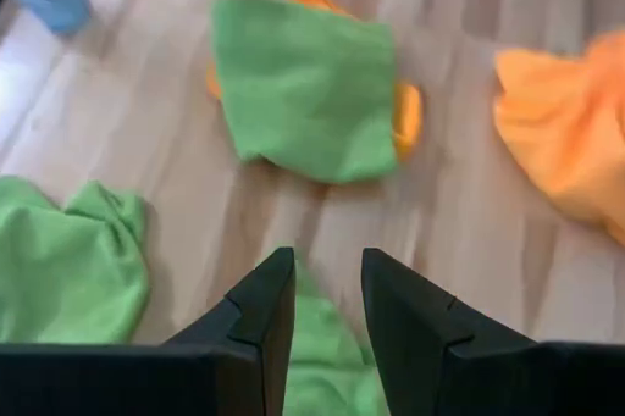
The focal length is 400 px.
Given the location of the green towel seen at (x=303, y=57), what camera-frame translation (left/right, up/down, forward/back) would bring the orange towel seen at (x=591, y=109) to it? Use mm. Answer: Left 233 mm, then up 54 mm, then forward 38 mm.
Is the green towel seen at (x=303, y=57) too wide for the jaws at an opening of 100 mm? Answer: Yes.
